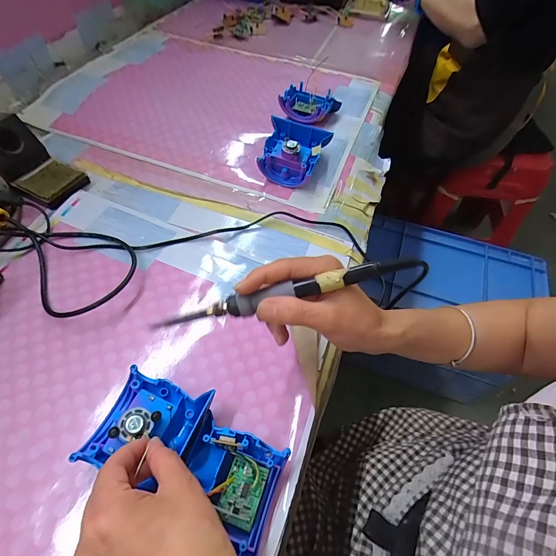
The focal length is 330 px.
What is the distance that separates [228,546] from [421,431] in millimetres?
350

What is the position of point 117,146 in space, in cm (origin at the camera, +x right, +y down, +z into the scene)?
(-25.4, -20.8, 52.5)

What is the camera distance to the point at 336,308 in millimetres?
251

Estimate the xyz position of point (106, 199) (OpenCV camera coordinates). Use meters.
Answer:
(-0.237, -0.109, 0.458)

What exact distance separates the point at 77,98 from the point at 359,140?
0.490 m

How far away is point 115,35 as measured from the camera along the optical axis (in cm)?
68.6

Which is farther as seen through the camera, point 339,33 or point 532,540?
point 339,33

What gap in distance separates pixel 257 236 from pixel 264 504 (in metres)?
0.290

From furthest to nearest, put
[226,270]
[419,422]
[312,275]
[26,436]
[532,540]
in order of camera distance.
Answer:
[419,422]
[226,270]
[26,436]
[312,275]
[532,540]

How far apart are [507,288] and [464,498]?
0.775 meters

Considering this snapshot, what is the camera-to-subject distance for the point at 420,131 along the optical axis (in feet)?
2.813

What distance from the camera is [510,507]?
190 millimetres

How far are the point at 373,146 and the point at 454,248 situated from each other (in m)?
0.505

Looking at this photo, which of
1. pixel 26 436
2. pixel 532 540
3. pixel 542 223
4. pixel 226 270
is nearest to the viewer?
pixel 532 540

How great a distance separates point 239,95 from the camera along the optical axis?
0.604m

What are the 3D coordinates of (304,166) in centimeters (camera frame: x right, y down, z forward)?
(3.8, -15.8, 46.9)

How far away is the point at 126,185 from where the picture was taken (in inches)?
18.92

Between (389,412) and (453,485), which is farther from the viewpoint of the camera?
(389,412)

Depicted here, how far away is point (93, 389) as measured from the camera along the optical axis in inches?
12.50

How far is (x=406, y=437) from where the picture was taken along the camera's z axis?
1.472 feet

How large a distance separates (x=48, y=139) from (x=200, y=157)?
252mm

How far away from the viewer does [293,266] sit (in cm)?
25.8
